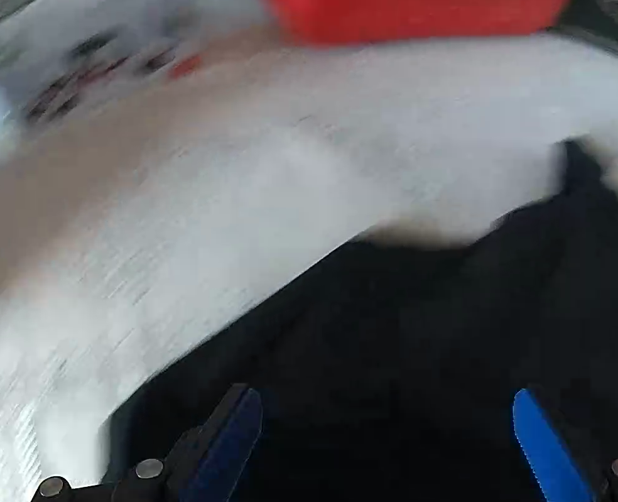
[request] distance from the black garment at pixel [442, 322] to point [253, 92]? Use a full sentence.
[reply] From the black garment at pixel [442, 322] to point [253, 92] it is 9.6in.
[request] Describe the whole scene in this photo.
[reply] A piece of black fabric lies on a pale, whitish surface, with the tips of a gripper with blue pads at the bottom edge. A red object sits at the top, and some dark and red markings show at the upper left. The picture is blurry.
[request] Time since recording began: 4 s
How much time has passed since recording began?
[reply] 4 seconds have passed since recording began.
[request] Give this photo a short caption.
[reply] Gripper over black fabric
